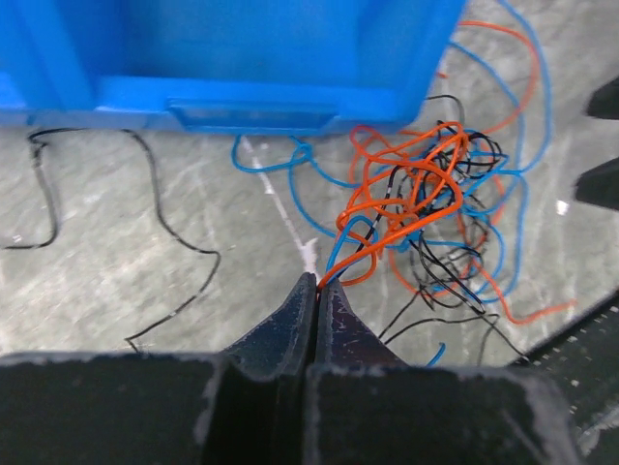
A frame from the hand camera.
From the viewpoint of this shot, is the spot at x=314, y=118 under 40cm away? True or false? true
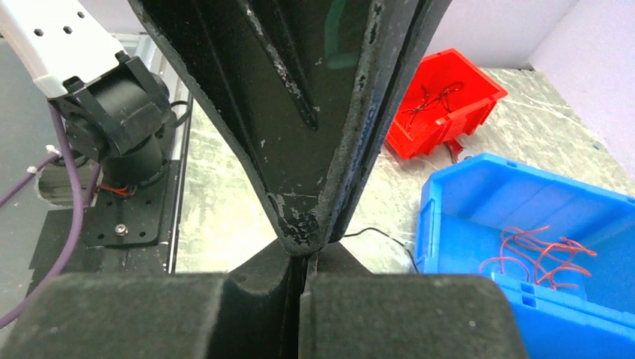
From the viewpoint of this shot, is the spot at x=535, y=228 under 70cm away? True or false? true
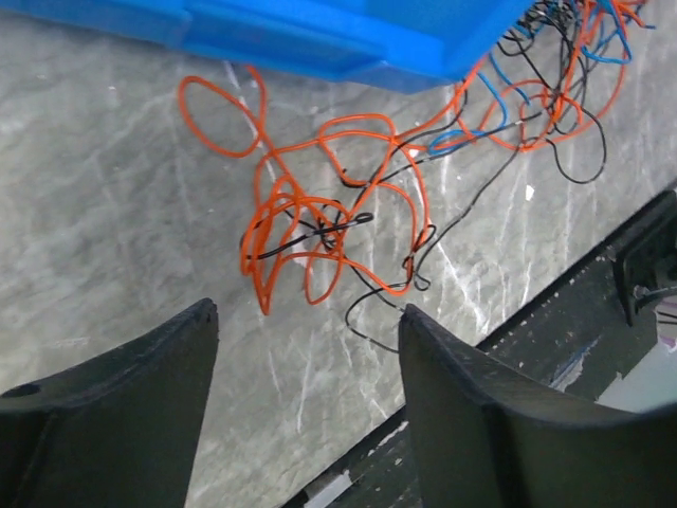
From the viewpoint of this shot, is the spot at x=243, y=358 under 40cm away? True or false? true
